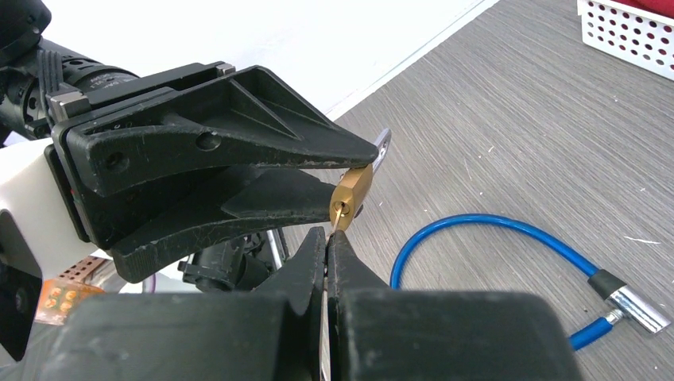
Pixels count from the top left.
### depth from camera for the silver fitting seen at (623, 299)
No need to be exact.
30cm.

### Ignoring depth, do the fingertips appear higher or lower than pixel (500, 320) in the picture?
In the picture, the fingertips appear higher than pixel (500, 320).

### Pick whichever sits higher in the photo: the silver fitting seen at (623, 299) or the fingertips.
The fingertips are higher in the photo.

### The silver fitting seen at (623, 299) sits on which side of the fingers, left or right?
Hmm, right.

